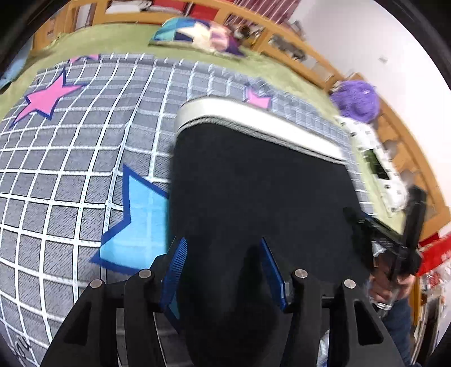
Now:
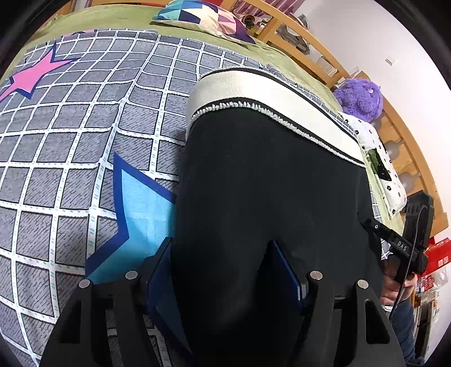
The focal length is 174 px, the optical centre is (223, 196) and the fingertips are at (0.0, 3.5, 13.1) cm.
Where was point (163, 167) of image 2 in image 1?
[159, 174]
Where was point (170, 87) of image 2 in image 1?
[164, 112]
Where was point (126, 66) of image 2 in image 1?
[128, 92]
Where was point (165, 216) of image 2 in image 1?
[161, 207]
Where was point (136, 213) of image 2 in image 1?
[138, 205]
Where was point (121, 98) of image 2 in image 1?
[126, 121]
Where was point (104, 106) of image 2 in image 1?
[114, 129]
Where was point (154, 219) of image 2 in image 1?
[152, 209]
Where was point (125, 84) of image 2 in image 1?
[129, 110]
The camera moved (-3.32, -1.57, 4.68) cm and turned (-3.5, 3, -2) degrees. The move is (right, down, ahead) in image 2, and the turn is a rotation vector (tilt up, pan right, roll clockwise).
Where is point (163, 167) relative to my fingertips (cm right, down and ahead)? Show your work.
In image 1: (159, 174)
Lens distortion: too large to triangulate
Depth ≈ 13.6 cm
Right of the camera ≈ -4.9 cm
Down from the camera ≈ -2.4 cm
Offset = (right, down, depth) - fingertips = (-4.9, -2.4, 13.6) - (0.0, 3.5, 13.1) = (-4.9, -5.9, 0.5) cm
Between the fingers? no
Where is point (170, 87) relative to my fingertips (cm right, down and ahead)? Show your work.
In image 1: (164, 112)
Lens distortion: noticeable, but triangulation still works here
With the camera's turn undone = (164, 112) rotated by (3.5, -3, 2) degrees = (155, 94)
Parallax in x = 155 - 170 = -15 px
Pixels from centre = 155 - 223 = -68 px
Depth = (focal length × move right - pixels from centre × move ahead) / parallax = (174 × (-3.32) - (-68) × 4.68) / (-15) = (-577.68 - (-318.24)) / (-15) = -259.44 / (-15) = 17.3 cm
Right of the camera ≈ -6.4 cm
Down from the camera ≈ -13.1 cm
Offset = (right, down, depth) - fingertips = (-6.4, -13.1, 17.3) - (0.0, 3.5, 13.1) = (-6.4, -16.6, 4.2) cm
Between the fingers? no
